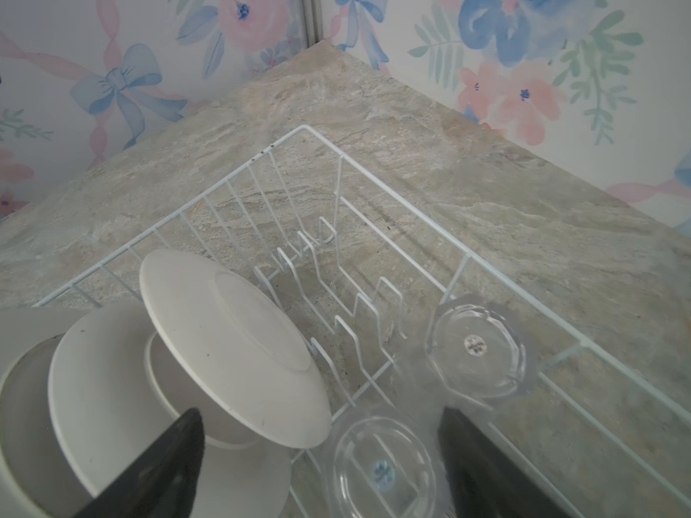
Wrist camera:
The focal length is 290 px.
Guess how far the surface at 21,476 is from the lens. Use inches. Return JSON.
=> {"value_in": 4.8}
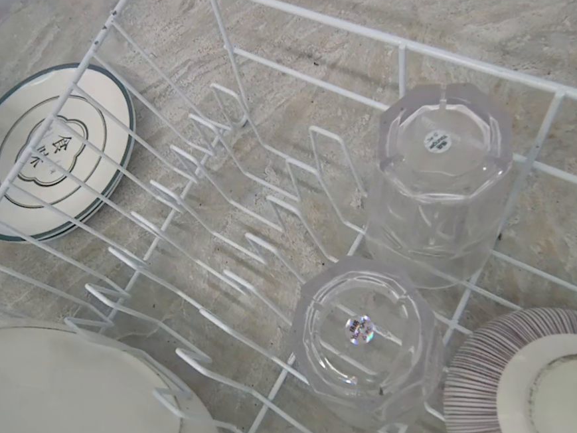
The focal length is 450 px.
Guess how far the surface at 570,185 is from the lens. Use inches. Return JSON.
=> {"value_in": 12.3}
